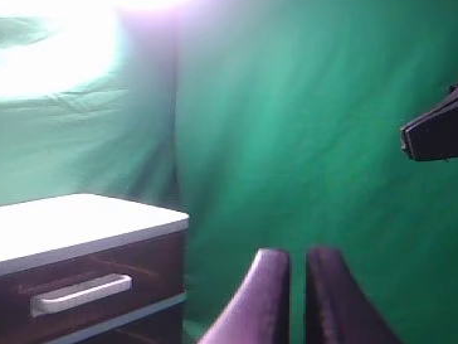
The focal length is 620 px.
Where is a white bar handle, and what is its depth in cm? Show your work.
Pixel: (79, 291)
Opposite edges: (32, 308), (131, 279)
Size in pixels = sqrt((131 - 32)^2 + (308 - 279)^2) = 103 px
Actual size ≈ 10.7 cm
Distance = focal length * actual size / size in pixels = 620 * 10.7 / 103 = 64.4 cm
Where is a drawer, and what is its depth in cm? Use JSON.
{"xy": [39, 296], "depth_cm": 61.9}
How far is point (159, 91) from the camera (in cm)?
100.4
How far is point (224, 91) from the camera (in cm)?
97.0
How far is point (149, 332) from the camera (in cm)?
73.7
